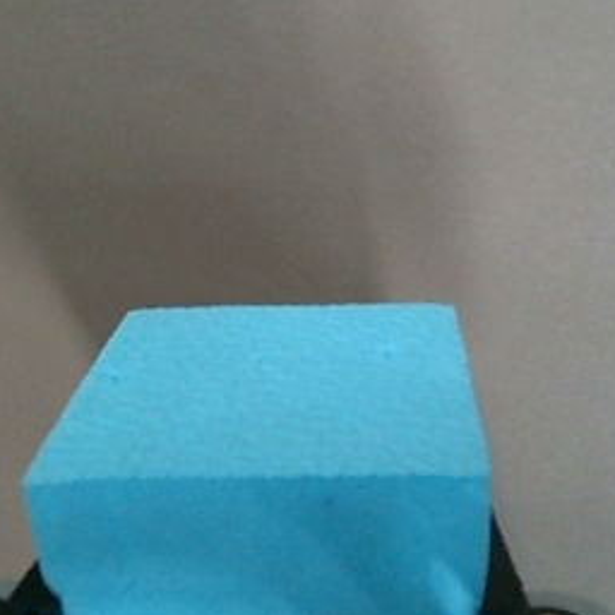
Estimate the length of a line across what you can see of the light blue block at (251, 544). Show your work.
True size ≈ 5.7 cm
Endpoints: (37, 544), (486, 544)
Size in the image = 486 - 37 = 449 px
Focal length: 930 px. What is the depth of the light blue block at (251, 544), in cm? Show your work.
Depth = focal length * true size / size in the image = 930 * 5.7 / 449 = 11.8 cm
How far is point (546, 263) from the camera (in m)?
0.203
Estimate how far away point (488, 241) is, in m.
0.204
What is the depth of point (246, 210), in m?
0.210
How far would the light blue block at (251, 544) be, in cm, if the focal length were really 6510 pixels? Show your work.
Depth = focal length * true size / size in the image = 6510 * 5.7 / 449 = 82.6 cm
